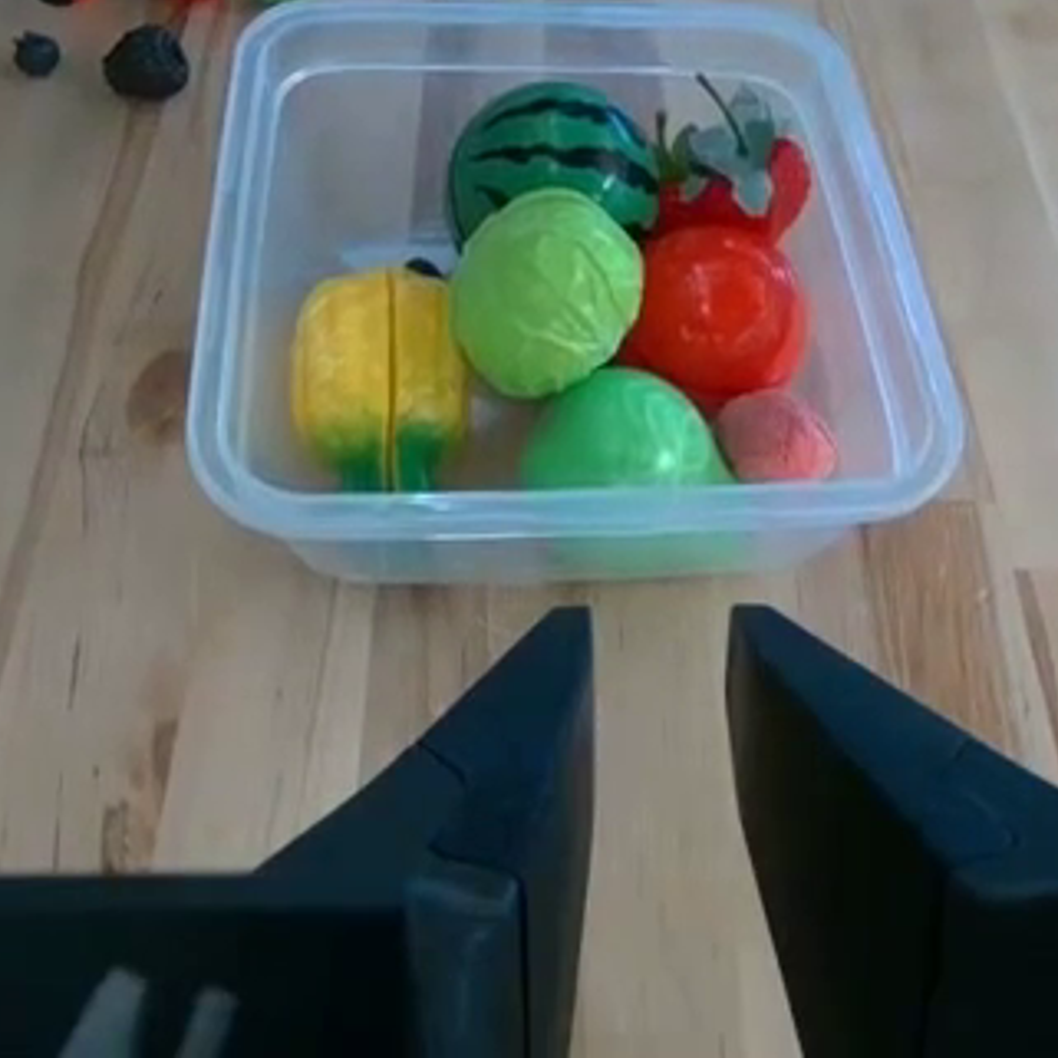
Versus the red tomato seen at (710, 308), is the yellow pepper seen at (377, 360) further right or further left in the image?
Left.
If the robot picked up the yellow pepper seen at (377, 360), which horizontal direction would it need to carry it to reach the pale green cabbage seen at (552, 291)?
Right.
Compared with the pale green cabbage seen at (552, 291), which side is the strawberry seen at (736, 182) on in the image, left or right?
Right.
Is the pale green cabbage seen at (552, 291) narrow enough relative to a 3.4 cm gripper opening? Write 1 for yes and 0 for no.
0
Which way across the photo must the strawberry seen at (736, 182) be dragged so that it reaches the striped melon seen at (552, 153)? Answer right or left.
Left.
